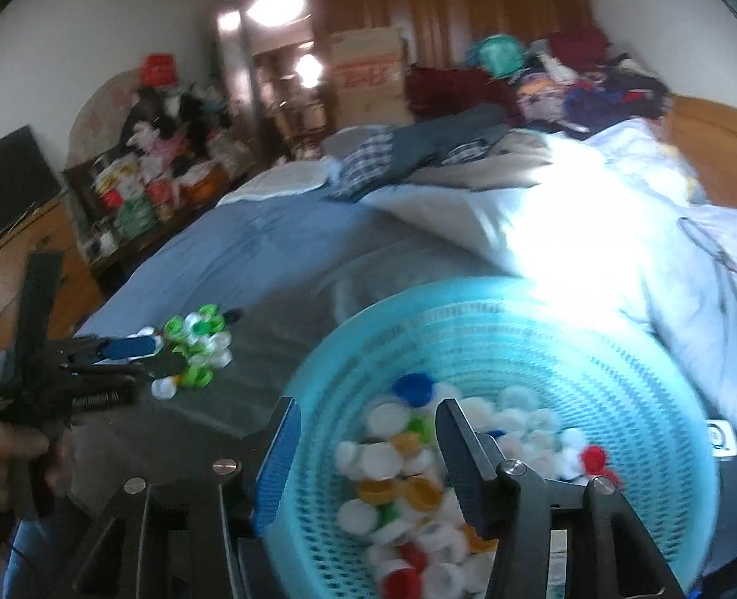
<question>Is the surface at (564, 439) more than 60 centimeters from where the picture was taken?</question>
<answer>no</answer>
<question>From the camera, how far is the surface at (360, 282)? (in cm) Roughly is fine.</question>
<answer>53</answer>
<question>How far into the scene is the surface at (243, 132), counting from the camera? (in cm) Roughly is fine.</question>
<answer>210</answer>
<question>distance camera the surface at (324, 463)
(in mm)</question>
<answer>222</answer>
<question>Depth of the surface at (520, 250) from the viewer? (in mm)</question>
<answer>519</answer>
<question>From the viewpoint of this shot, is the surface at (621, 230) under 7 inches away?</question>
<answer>no</answer>
